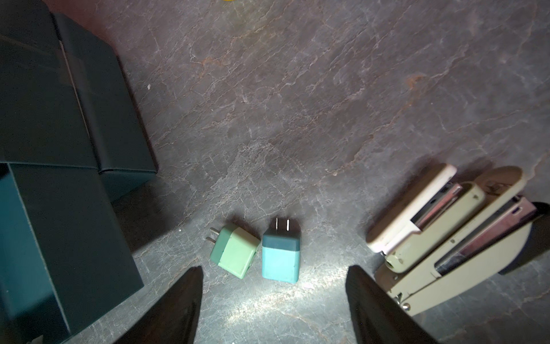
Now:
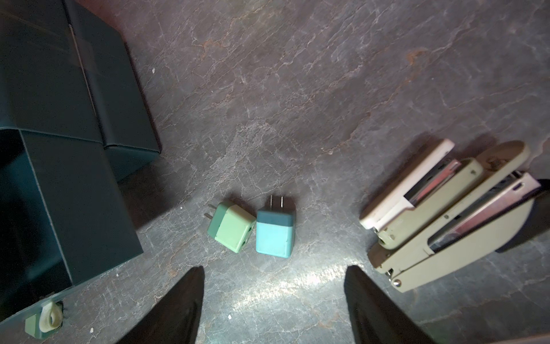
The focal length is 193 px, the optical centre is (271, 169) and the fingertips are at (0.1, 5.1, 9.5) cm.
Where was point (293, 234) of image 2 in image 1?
[299, 258]
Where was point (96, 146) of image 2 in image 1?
[91, 173]
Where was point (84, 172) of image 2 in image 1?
[79, 204]
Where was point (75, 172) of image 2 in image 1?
[69, 204]
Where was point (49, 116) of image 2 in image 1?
[40, 145]
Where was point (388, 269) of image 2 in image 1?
[398, 293]
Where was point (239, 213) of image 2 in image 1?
[243, 237]
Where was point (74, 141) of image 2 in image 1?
[67, 169]
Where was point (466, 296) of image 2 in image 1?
[470, 315]
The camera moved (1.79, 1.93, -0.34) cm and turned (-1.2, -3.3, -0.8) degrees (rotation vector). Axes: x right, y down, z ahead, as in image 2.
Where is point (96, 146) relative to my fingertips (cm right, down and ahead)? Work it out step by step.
In image 1: (91, 173)
Lens distortion: small, but non-square pixels can throw off triangulation
Depth ~ 20.0 cm
Right of the camera ~ -18.2 cm
Down from the camera ~ -2.1 cm
From the fingertips = (right, down, depth) - fingertips = (-18.2, -2.1, 20.0) - (0.1, 5.1, 9.5) = (-18.3, -7.2, 10.5) cm
Is that point where the fingertips would close? no
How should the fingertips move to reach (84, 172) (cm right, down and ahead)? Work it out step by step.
In image 1: (79, 204)
Lens distortion: small, but non-square pixels can throw off triangulation
Depth ~ 17.8 cm
Right of the camera ~ -17.4 cm
Down from the camera ~ 0.3 cm
From the fingertips = (right, down, depth) - fingertips = (-17.4, 0.3, 17.8) - (0.1, 5.1, 9.5) = (-17.5, -4.8, 8.3) cm
Is that point where the fingertips would close? no
